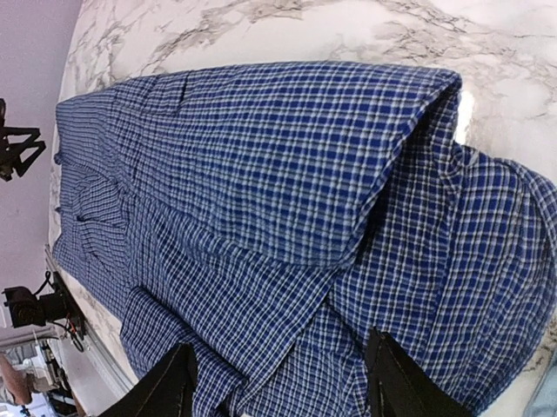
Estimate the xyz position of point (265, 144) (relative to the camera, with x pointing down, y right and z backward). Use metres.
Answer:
(-0.030, -0.003, -0.145)

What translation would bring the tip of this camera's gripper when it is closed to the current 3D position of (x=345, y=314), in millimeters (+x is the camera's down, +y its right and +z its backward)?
(10, 41, -66)

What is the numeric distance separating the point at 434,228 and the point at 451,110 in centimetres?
5.7

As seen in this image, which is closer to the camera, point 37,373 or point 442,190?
point 442,190

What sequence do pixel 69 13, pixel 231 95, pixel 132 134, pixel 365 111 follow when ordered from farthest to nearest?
1. pixel 69 13
2. pixel 132 134
3. pixel 231 95
4. pixel 365 111

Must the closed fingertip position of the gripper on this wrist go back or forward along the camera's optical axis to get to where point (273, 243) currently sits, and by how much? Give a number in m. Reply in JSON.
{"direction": "forward", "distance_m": 0.058}

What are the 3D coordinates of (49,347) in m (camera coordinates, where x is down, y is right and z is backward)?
(0.644, -1.013, -1.000)

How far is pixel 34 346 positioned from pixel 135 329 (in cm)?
145.5

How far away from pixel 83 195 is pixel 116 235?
4.95 inches

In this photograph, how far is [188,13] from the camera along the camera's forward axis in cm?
25.0

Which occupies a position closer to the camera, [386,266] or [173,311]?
[386,266]

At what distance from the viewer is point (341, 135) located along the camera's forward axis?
4.72 inches

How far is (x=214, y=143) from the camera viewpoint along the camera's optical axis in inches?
6.75

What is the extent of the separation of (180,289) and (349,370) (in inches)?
5.71

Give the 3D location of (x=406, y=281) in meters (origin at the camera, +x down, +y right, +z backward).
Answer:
(0.038, 0.069, -0.138)

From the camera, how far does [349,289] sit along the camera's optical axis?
15.6 centimetres

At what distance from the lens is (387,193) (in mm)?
143

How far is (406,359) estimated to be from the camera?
74 mm

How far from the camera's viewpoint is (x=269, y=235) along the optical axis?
0.152 meters

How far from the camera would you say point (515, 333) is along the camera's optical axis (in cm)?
10.6

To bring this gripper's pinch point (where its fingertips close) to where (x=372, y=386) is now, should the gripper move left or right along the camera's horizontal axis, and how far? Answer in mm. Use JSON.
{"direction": "right", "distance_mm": 32}

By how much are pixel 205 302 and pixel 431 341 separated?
0.529ft

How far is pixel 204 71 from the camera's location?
196mm

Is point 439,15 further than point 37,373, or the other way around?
point 37,373

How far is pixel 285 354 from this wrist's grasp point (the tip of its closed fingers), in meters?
0.111

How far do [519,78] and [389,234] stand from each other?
0.111 metres

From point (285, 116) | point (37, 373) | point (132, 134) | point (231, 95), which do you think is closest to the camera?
point (285, 116)
